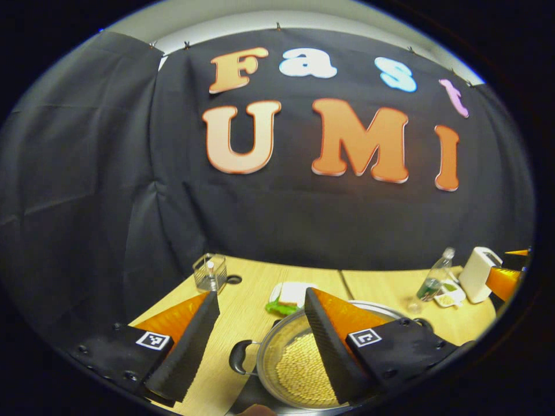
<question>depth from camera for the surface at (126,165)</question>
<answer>From the viewpoint of this photo, the surface at (126,165) is 0.505 meters away.</answer>
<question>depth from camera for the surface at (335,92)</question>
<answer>From the viewpoint of this photo, the surface at (335,92) is 0.505 meters away.</answer>
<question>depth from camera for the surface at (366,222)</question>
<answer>From the viewpoint of this photo, the surface at (366,222) is 0.594 meters away.</answer>
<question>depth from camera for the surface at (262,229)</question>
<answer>From the viewpoint of this photo, the surface at (262,229) is 0.689 meters away.</answer>
